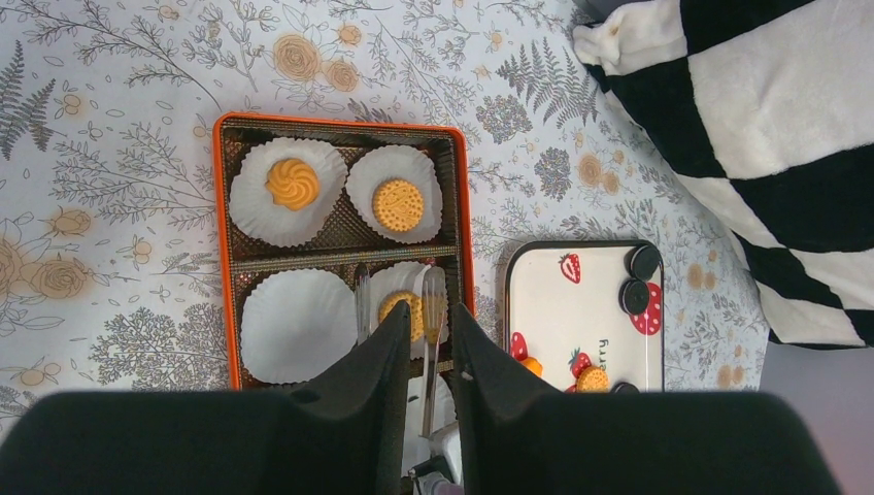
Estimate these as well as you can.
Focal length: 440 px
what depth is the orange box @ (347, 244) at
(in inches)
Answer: about 15.4 inches
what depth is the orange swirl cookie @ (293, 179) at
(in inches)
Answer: about 13.9 inches
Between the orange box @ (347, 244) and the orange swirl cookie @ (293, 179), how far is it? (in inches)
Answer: about 2.9 inches
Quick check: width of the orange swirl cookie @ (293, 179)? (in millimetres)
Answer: about 38 millimetres
